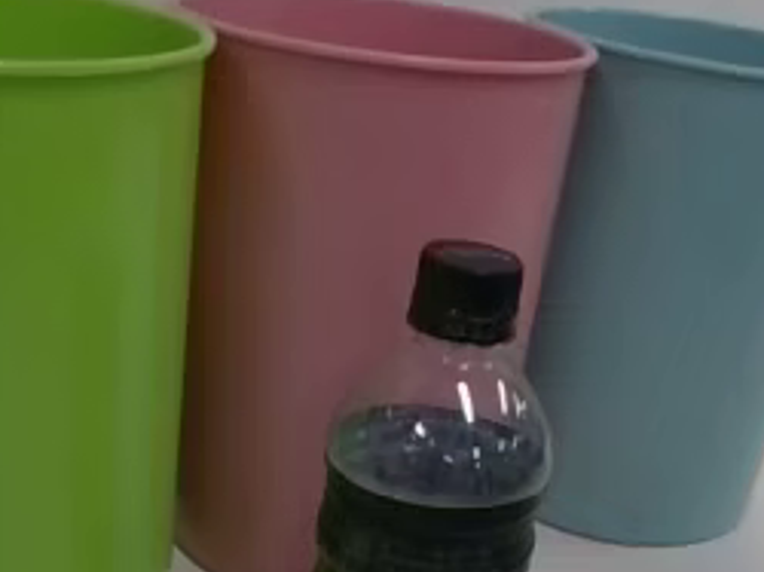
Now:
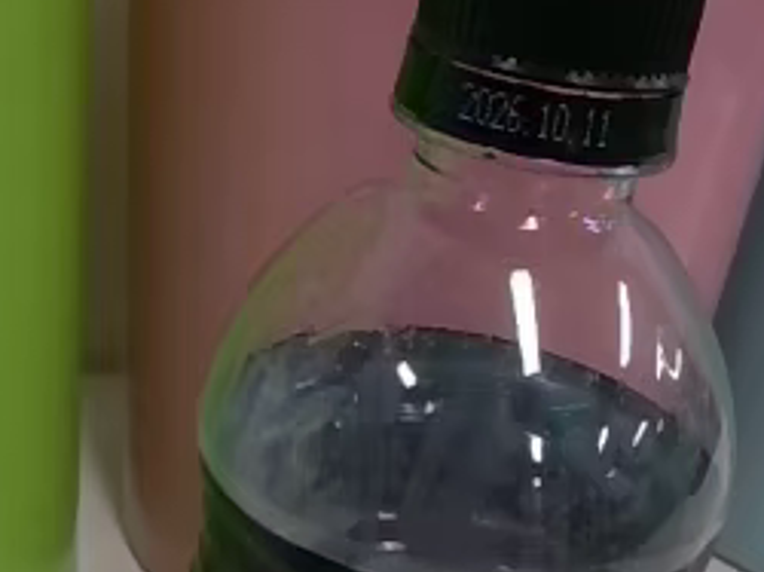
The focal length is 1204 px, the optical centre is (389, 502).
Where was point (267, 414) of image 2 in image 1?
[369, 450]
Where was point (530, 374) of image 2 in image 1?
[469, 424]
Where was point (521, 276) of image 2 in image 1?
[462, 385]
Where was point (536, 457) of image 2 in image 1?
[476, 455]
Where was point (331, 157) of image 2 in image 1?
[325, 322]
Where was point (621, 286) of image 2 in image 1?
[500, 384]
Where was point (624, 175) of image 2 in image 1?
[499, 346]
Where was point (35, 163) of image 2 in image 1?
[177, 341]
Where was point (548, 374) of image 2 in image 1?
[476, 424]
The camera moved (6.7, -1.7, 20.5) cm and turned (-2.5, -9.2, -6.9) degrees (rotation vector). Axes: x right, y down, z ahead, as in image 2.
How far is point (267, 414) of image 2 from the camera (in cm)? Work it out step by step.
Match in image 1: (369, 450)
Lens distortion: small
Without the rotation = (369, 450) rotated by (2.5, 9.2, 6.9) degrees = (573, 406)
Parallax in x = 573 - 267 = 306 px
Pixels from centre = 573 - 389 = 184 px
Depth = (focal length * move right - pixels from centre * move ahead) / parallax = (1204 * 6.7 - 184 * 20.5) / 306 = (8066.8 - 3772) / 306 = 4294.8 / 306 = 14.0 cm
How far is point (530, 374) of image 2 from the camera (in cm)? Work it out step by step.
Match in image 1: (469, 424)
Lens distortion: small
Without the rotation = (469, 424) rotated by (2.5, 9.2, 6.9) degrees = (680, 391)
Parallax in x = 680 - 530 = 150 px
Pixels from centre = 680 - 389 = 291 px
Depth = (focal length * move right - pixels from centre * move ahead) / parallax = (1204 * 6.7 - 291 * 20.5) / 150 = (8066.8 - 5965.5) / 150 = 2101.3 / 150 = 14.0 cm
